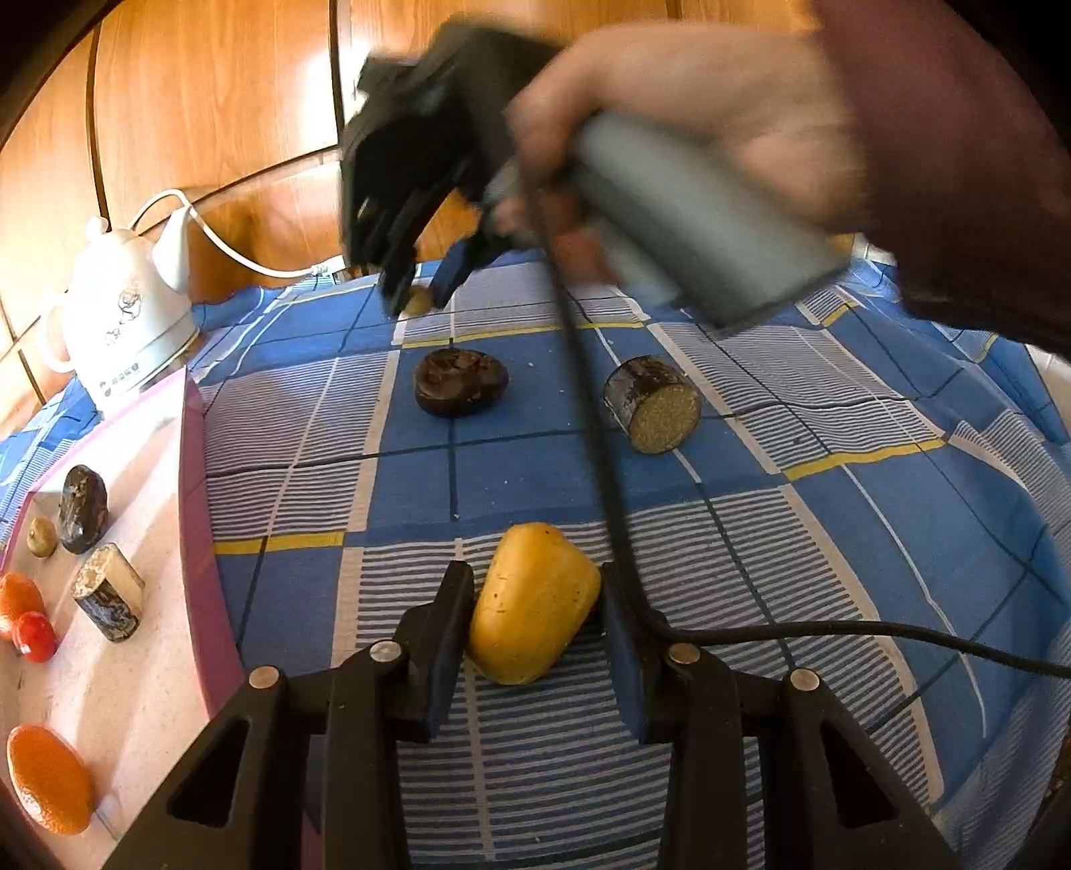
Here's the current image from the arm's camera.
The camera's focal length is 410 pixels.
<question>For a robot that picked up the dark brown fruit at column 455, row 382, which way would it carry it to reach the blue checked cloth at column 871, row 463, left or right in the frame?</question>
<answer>right</answer>
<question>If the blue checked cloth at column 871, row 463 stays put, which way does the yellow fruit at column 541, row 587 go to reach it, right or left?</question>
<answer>right</answer>
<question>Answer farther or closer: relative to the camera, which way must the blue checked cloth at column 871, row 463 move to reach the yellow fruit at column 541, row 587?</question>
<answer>closer</answer>
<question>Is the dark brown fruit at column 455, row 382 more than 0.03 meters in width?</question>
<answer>Yes.</answer>
